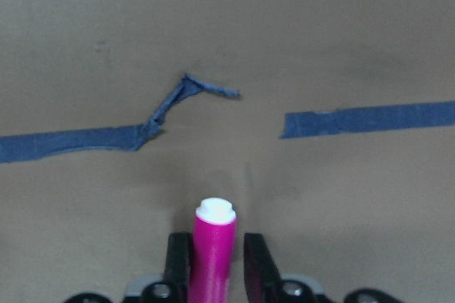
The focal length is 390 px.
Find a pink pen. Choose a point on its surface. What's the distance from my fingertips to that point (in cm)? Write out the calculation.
Where the fingertips would meet: pixel (216, 261), depth ≈ 16.0 cm
Pink pen: pixel (214, 231), depth ≈ 14.1 cm
Ahead = object depth - fingertip depth = 14.1 - 16.0 = -1.9 cm
Right of the fingertips ≈ -0.2 cm
Down from the fingertips ≈ -1.8 cm
Distance = √(ahead² + right² + down²) = √((-1.9)² + (-0.2)² + (-1.8)²) = 2.6 cm
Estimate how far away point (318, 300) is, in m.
0.110
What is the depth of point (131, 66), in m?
0.147
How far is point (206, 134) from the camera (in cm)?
15.2
